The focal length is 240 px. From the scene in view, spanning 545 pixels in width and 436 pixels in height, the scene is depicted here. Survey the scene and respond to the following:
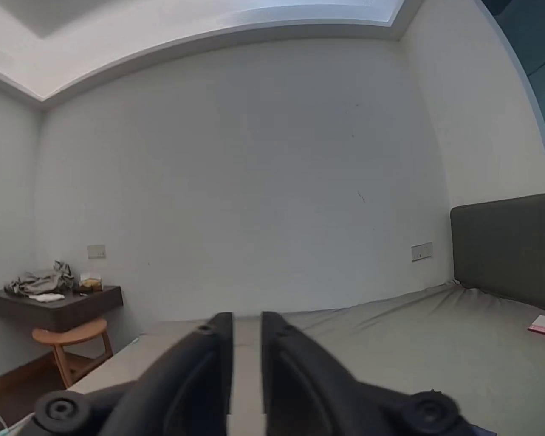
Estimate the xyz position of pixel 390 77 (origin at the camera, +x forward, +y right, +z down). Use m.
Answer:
(1.444, 0.888, -1.009)

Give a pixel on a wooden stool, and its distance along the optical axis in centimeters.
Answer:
[69, 338], 77.2 centimeters

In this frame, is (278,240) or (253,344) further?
(278,240)

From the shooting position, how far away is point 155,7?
4.353ft

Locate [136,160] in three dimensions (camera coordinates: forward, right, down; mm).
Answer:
(1424, -915, -390)

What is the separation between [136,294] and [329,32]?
229.8 cm

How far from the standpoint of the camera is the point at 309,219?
140.6 centimetres

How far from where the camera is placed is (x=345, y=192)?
1.412 m

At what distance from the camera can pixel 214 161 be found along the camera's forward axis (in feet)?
4.668

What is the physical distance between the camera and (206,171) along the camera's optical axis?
4.661 feet

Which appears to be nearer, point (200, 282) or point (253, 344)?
point (253, 344)

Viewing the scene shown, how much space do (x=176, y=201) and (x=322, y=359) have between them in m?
1.485

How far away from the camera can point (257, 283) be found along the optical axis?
4.563 ft

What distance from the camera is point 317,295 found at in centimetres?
138.4

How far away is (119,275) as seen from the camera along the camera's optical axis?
139.4cm

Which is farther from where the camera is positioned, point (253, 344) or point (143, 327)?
point (143, 327)

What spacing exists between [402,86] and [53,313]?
2.563 m

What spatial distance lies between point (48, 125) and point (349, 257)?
106.26 inches

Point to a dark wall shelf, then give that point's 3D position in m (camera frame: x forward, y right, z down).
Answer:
(55, 310), at (0.802, -1.044, 0.472)
